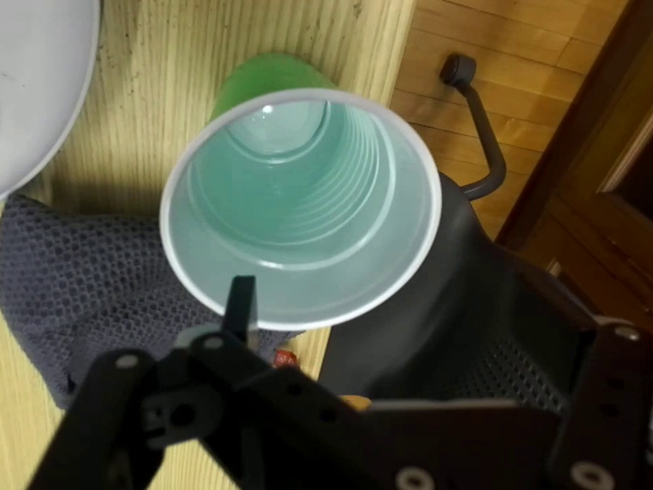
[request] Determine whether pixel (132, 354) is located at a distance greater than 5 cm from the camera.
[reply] yes
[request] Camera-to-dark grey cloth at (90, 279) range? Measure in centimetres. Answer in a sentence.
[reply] The camera depth at the dark grey cloth at (90, 279) is 23.4 cm.
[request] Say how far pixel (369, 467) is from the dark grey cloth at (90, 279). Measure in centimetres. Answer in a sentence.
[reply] The estimated distance from the dark grey cloth at (90, 279) to pixel (369, 467) is 20.2 cm.
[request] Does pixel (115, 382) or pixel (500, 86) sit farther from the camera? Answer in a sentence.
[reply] Of pixel (115, 382) and pixel (500, 86), the one sitting further away is pixel (500, 86).
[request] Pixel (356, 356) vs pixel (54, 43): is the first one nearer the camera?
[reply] no
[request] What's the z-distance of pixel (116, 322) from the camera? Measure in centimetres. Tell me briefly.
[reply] Along the camera's viewing axis, pixel (116, 322) is 26.4 cm out.
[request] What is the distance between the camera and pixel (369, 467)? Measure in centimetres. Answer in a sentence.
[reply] From the viewpoint of this photo, pixel (369, 467) is 7.3 cm away.
